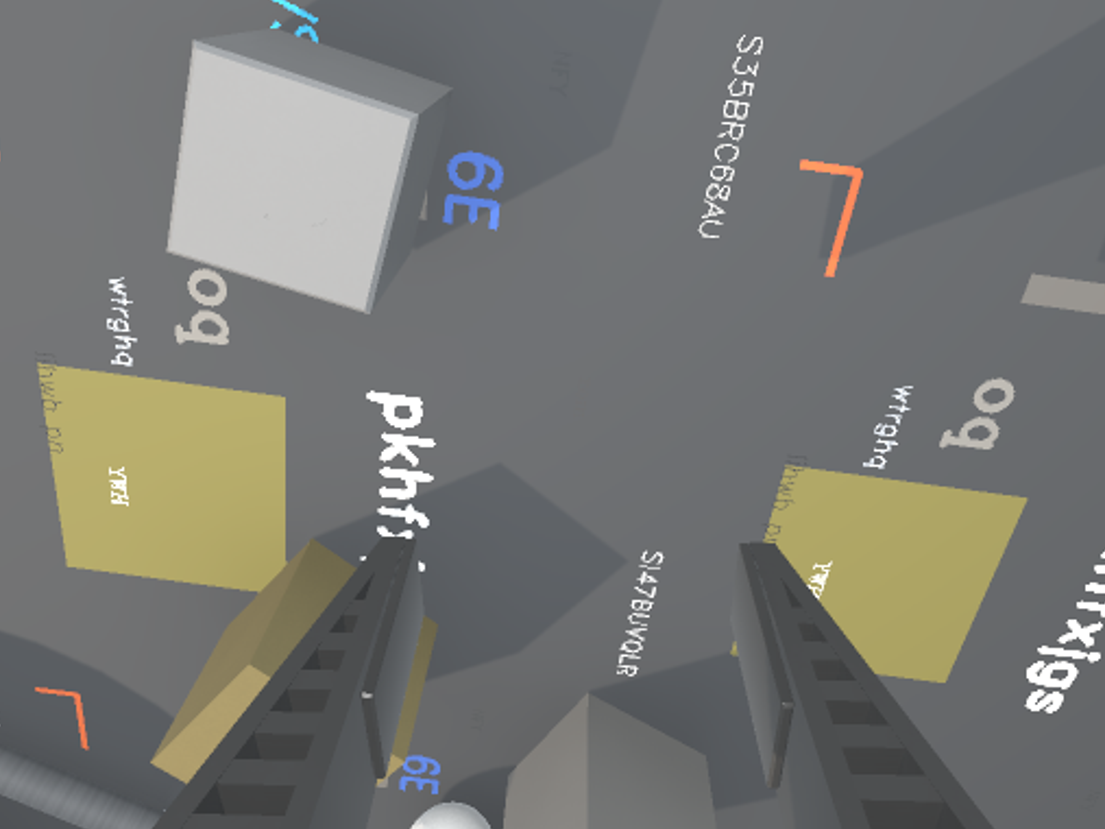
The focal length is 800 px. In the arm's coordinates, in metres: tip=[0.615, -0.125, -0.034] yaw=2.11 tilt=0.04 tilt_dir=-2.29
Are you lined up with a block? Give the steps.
Block: at (304, 164)
Where the gripper would land: (581, 389)
Offset right in the picture ≈ -0.040 m
Offset up in the picture ≈ 0.053 m
Picture right, in the arm's axes = (cos(yaw), sin(yaw)) = (cos(2.11), sin(2.11)) = (-0.513, 0.858)
Picture up, in the arm's axes = (-sin(yaw), cos(yaw)) = (-0.858, -0.513)
Move = offset right · picture right + offset up · picture up = -0.040 · (-0.513, 0.858) + 0.053 · (-0.858, -0.513) = (-0.025, -0.062) m
New position = tip + move = (0.615, -0.125) + (-0.025, -0.062) = (0.590, -0.187) m
Length of the move = √((-0.025)² + (-0.062)²) = 0.067 m
Lined up (within 0.02 m)? 0.067 ≥ 0.02, so no
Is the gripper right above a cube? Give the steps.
Cube: at (609, 790)
Where the gripper would land: (581, 389)
Offset right in the picture ≈ 0.007 m
Offset up in the picture ≈ -0.089 m
Picture right, in the arm's axes = (cos(yaw), sin(yaw)) = (cos(2.11), sin(2.11)) = (-0.513, 0.858)
Picture up, in the arm's axes = (-sin(yaw), cos(yaw)) = (-0.858, -0.513)
Move = offset right · picture right + offset up · picture up = 0.007 · (-0.513, 0.858) + (-0.089) · (-0.858, -0.513) = (0.073, 0.052) m
New position = tip + move = (0.615, -0.125) + (0.073, 0.052) = (0.688, -0.073) m
Length of the move = √(0.073² + 0.052²) = 0.090 m
Lined up (within 0.02 m)? 0.090 ≥ 0.02, so no
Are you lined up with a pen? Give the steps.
Pen: at (3, 769)
Where the gripper would land: (581, 389)
Offset right in the picture ≈ -0.151 m
Offset up in the picture ≈ -0.112 m
Picture right, in the arm's axes = (cos(yaw), sin(yaw)) = (cos(2.11), sin(2.11)) = (-0.513, 0.858)
Picture up, in the arm's axes = (-sin(yaw), cos(yaw)) = (-0.858, -0.513)
Move = offset right · picture right + offset up · picture up = -0.151 · (-0.513, 0.858) + (-0.112) · (-0.858, -0.513) = (0.174, -0.072) m
New position = tip + move = (0.615, -0.125) + (0.174, -0.072) = (0.789, -0.197) m
Length of the move = √(0.174² + (-0.072)²) = 0.188 m
Lined up (within 0.02 m)? 0.188 ≥ 0.02, so no
